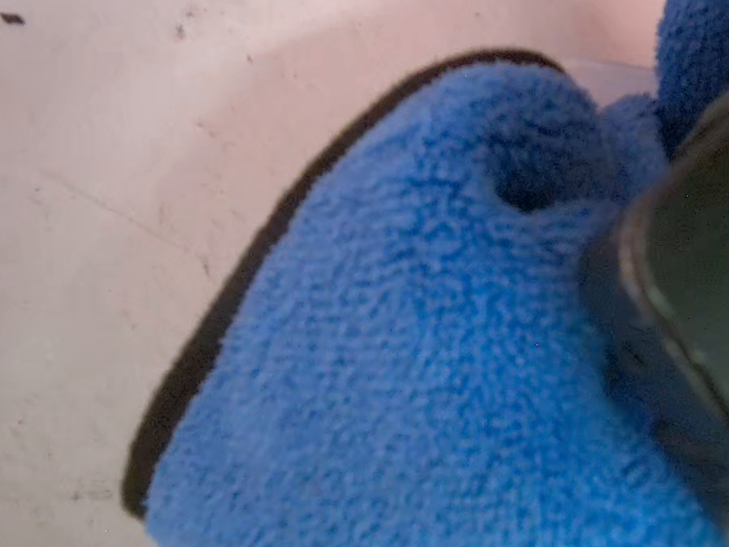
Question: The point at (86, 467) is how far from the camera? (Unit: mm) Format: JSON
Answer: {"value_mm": 135}

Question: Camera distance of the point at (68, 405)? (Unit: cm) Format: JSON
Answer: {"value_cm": 13.8}

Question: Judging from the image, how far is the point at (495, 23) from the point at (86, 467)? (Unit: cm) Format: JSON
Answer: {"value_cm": 14.3}

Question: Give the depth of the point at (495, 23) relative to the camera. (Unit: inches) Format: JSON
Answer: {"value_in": 6.1}

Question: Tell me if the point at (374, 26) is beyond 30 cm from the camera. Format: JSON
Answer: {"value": false}

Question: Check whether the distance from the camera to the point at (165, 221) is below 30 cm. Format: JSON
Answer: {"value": true}

